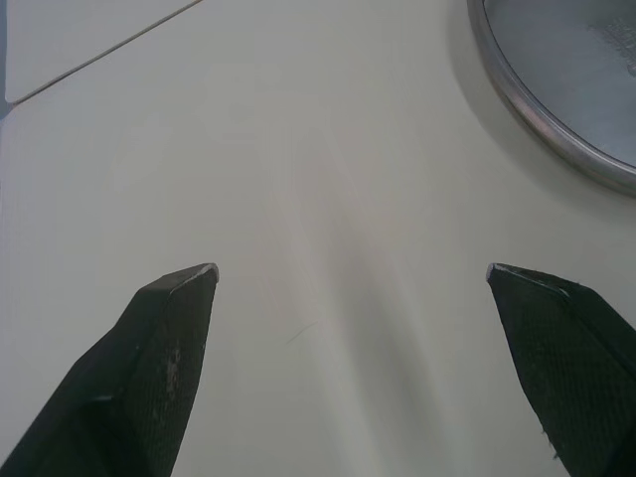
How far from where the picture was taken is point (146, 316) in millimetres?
66

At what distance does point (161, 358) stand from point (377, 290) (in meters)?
0.118

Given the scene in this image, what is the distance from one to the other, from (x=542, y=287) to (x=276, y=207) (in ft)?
0.464

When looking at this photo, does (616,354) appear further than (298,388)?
No

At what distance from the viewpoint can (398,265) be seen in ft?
0.566

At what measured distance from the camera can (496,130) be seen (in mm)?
180

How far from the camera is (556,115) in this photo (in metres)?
0.172

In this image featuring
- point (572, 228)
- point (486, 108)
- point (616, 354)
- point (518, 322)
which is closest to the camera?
point (616, 354)

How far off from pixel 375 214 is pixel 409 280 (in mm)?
35

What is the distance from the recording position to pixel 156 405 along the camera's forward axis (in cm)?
6.3

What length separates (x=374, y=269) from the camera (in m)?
0.175

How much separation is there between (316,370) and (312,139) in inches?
4.55

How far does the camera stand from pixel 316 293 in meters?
0.179

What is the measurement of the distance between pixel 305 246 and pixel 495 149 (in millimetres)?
97

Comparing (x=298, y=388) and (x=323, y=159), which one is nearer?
(x=298, y=388)

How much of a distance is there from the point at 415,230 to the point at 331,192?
1.80 inches

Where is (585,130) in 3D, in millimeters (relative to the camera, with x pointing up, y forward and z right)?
(45, 168, 114)

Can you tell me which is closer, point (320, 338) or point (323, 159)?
point (320, 338)

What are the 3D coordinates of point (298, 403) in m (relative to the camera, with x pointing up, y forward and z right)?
(-0.070, 0.163, -0.009)

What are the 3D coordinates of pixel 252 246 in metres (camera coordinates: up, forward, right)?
(-0.005, 0.196, -0.034)

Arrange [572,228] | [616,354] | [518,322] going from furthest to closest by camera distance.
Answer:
[572,228]
[518,322]
[616,354]

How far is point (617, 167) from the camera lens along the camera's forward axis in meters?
0.143

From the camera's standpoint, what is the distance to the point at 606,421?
0.202 ft
